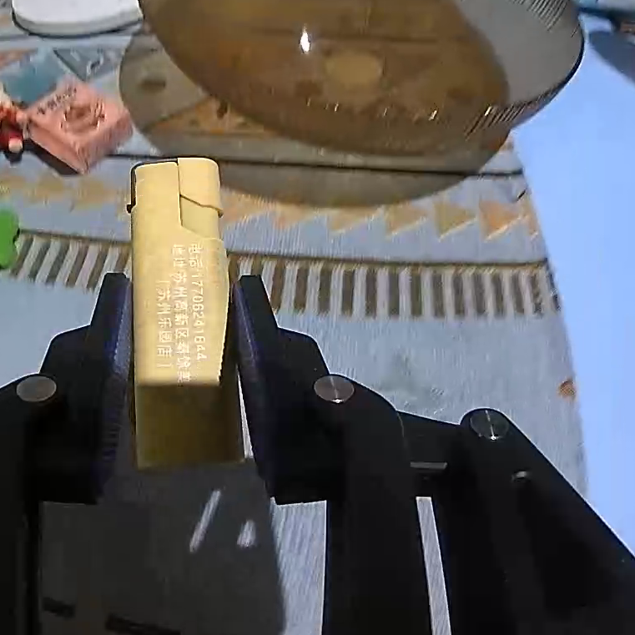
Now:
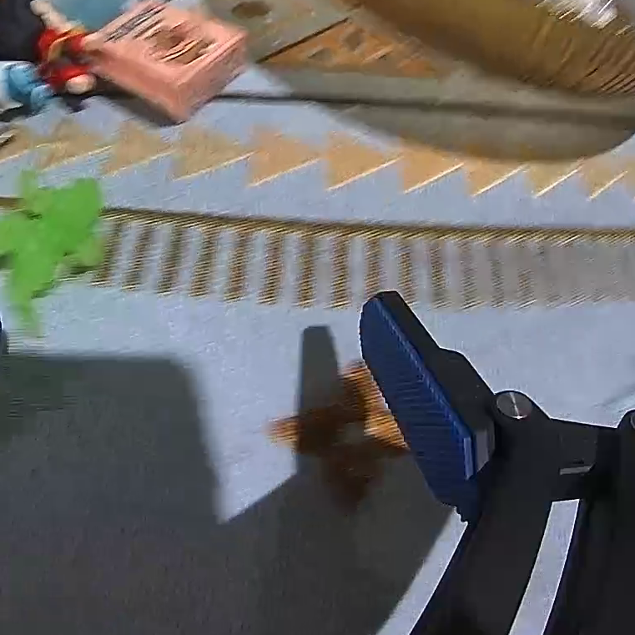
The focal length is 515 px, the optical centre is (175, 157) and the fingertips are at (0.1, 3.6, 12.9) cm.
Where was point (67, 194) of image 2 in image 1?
out of view
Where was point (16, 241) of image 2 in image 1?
out of view
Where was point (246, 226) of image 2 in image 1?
[107, 245]
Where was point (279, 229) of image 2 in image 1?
[127, 248]
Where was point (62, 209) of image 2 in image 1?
out of view
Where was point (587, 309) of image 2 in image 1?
[358, 324]
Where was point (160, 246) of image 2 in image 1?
[52, 256]
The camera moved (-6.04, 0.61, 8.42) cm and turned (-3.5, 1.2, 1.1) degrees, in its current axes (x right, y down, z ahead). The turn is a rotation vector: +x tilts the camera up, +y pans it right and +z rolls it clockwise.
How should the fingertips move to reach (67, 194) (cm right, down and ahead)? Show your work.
Same point in image 1: out of view, so can't triangulate
Estimated depth: about 16.1 cm
Right of the camera = (x - centre x) * depth / focal length = (67 - 175) * 16.1 / 515 = -3.4 cm
Down from the camera = (y - centre y) * depth / focal length = (194 - 157) * 16.1 / 515 = 1.2 cm
Offset = (right, down, depth) - fingertips = (-3.4, 1.2, 16.1) - (0.1, 3.6, 12.9) = (-3.5, -2.4, 3.2) cm
If I closed now, would that point be between the fingertips? no
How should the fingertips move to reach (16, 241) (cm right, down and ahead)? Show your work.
Same point in image 1: out of view, so can't triangulate
Estimated depth: about 15.4 cm
Right of the camera: about -5.0 cm
Down from the camera: about 2.6 cm
Offset = (right, down, depth) - fingertips = (-5.0, 2.6, 15.4) - (0.1, 3.6, 12.9) = (-5.1, -1.0, 2.5) cm
If I closed now, would that point be between the fingertips? no
